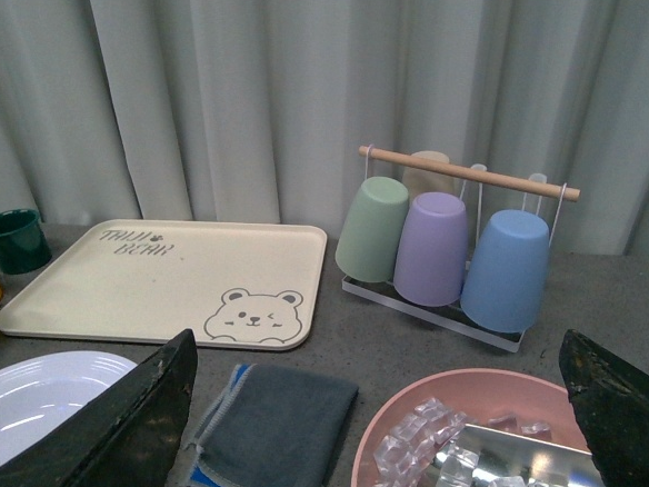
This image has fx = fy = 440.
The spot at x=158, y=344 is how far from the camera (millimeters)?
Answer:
514
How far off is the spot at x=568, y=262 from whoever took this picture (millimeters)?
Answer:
652
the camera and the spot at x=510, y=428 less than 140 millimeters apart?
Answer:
No.
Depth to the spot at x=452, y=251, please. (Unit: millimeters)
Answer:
448
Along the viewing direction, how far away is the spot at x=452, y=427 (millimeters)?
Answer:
319
